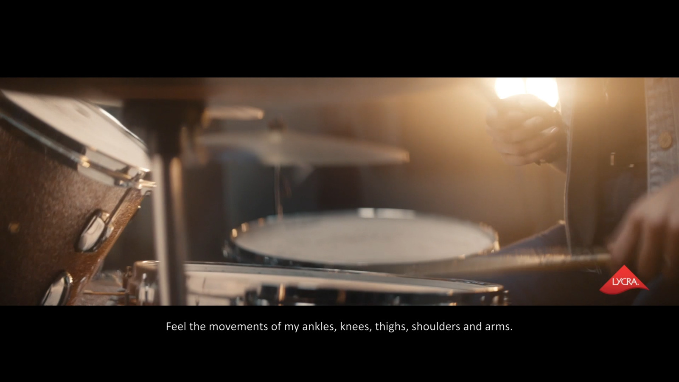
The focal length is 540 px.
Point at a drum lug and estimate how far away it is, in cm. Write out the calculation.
Pixel: (95, 232)
Endpoints: (83, 251), (107, 213)
Span in the image = sqrt((107 - 83)^2 + (251 - 213)^2) = 45 px
Actual span ≈ 4.7 cm
Distance from the camera = focal length * actual span / span in the image = 540 * 4.7 / 45 = 56.4 cm
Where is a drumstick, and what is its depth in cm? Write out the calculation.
Pixel: (523, 263)
Endpoints: (434, 272), (610, 259)
Span in the image = sqrt((610 - 434)^2 + (272 - 259)^2) = 176 px
Actual span ≈ 18.9 cm
Distance from the camera = focal length * actual span / span in the image = 540 * 18.9 / 176 = 58.0 cm
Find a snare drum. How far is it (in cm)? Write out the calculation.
Pixel: (309, 288)
Endpoints: (130, 282), (504, 293)
Span in the image = sqrt((504 - 130)^2 + (293 - 282)^2) = 374 px
Actual span ≈ 37.3 cm
Distance from the camera = focal length * actual span / span in the image = 540 * 37.3 / 374 = 53.9 cm
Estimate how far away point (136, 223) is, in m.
0.57
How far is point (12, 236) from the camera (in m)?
0.57
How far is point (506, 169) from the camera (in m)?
0.58
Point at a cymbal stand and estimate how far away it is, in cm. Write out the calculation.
Pixel: (168, 183)
Endpoints: (164, 102), (174, 304)
Span in the image = sqrt((174 - 164)^2 + (304 - 102)^2) = 202 px
Actual span ≈ 20.7 cm
Distance from the camera = focal length * actual span / span in the image = 540 * 20.7 / 202 = 55.3 cm
